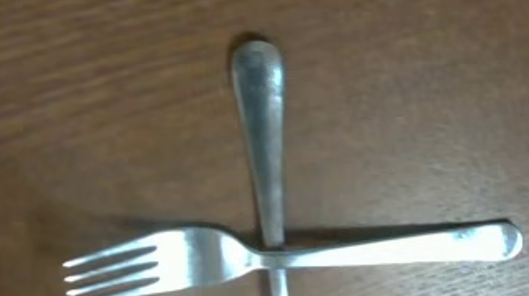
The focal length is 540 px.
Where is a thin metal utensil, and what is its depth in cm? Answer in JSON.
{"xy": [180, 259], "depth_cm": 21.2}
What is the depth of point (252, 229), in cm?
21.7
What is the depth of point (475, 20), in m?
0.21
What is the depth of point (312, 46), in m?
0.20
